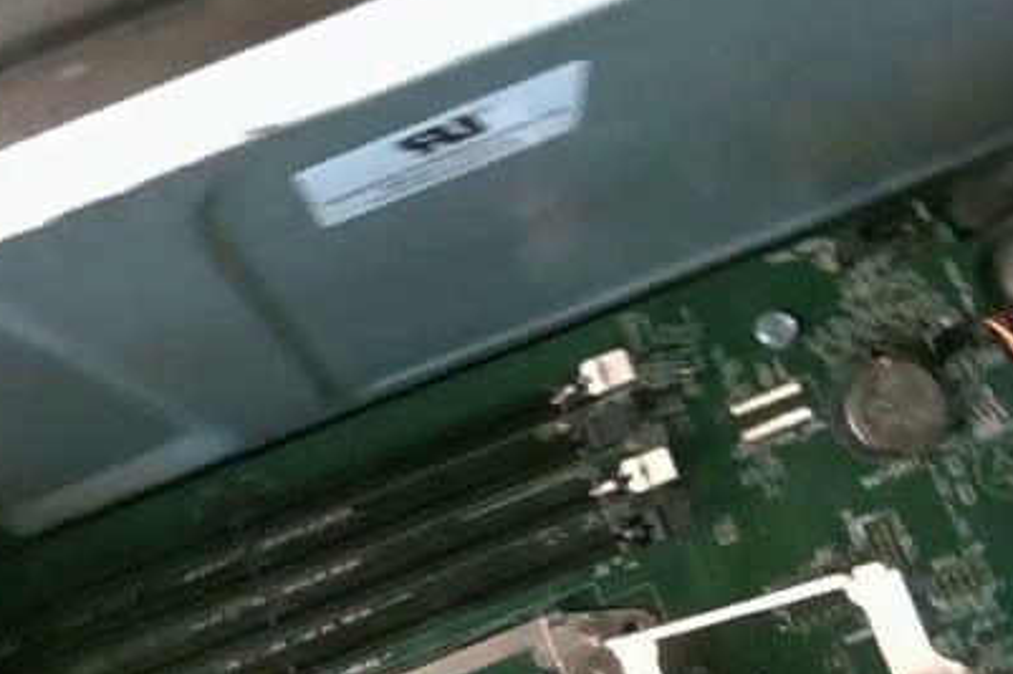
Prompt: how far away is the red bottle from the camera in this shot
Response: Not in frame.

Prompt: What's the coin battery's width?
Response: 23 millimetres.

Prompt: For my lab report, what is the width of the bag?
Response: Not in frame.

